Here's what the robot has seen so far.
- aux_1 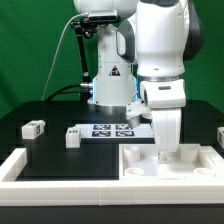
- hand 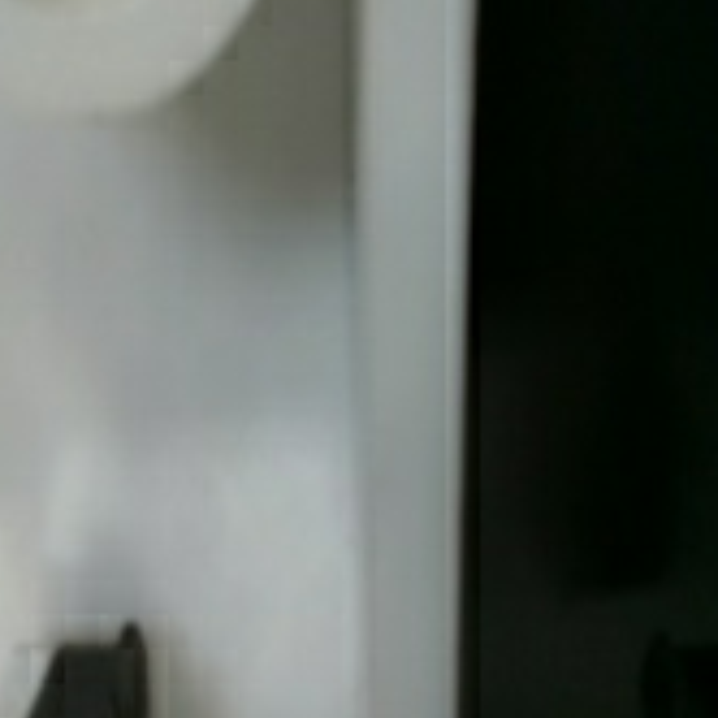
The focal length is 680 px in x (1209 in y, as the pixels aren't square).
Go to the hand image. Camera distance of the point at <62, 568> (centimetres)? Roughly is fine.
Roughly 9cm
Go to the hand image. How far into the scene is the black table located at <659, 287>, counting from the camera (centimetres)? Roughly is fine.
Roughly 9cm
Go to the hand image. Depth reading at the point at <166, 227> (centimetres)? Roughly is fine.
Roughly 8cm
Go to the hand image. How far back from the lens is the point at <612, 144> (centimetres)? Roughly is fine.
Roughly 8cm
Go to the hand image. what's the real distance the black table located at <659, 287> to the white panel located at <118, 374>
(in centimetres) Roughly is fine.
Roughly 7cm
